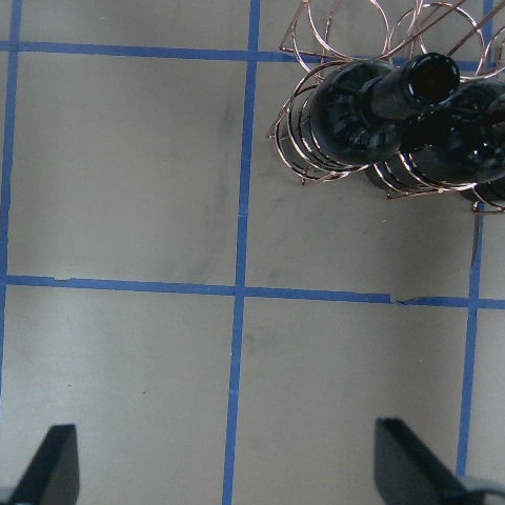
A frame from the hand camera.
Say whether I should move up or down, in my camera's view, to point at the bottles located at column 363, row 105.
up
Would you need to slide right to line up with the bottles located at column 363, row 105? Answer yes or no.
Yes.
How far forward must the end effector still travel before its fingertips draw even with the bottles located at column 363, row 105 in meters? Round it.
0.16
